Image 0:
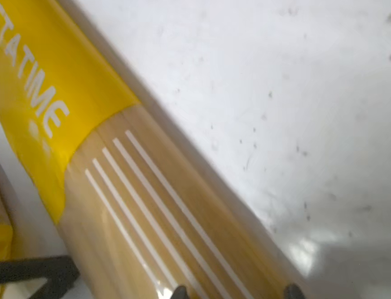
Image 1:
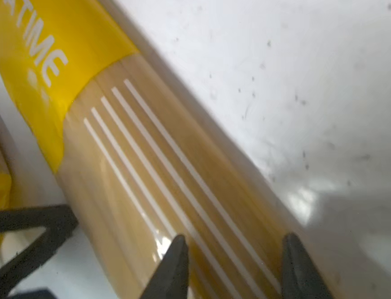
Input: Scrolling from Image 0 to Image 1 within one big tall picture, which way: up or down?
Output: down
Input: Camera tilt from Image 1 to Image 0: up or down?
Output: up
